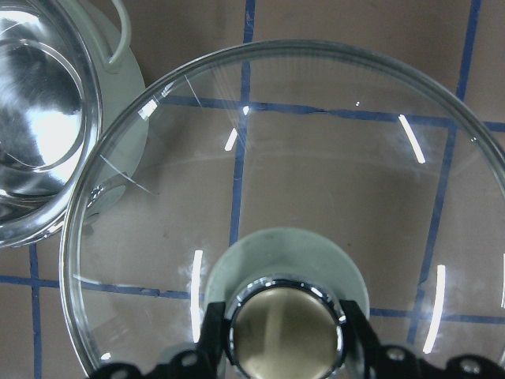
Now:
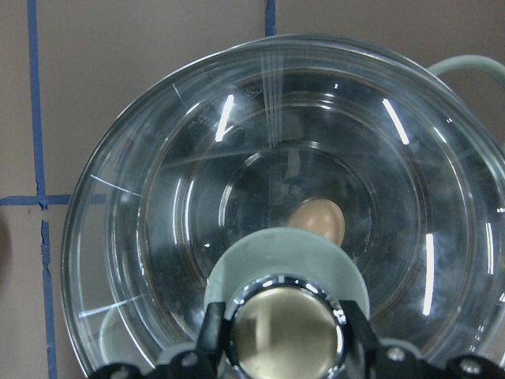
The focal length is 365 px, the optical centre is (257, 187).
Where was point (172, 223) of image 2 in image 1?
out of view
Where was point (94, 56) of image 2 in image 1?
out of view
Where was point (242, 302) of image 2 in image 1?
moved
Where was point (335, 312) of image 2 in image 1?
moved
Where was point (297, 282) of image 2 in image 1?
moved
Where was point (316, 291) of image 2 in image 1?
moved
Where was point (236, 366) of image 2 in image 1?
moved
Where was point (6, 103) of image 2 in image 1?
out of view
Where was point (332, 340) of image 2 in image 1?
moved
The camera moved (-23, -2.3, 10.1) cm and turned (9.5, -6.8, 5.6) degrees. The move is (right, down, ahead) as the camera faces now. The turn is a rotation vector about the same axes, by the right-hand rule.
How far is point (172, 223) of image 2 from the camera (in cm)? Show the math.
Match in image 1: out of view, so can't triangulate
Estimated depth: about 26.4 cm
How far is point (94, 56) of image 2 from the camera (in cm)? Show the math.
Match in image 1: out of view, so can't triangulate
Estimated depth: about 36.2 cm
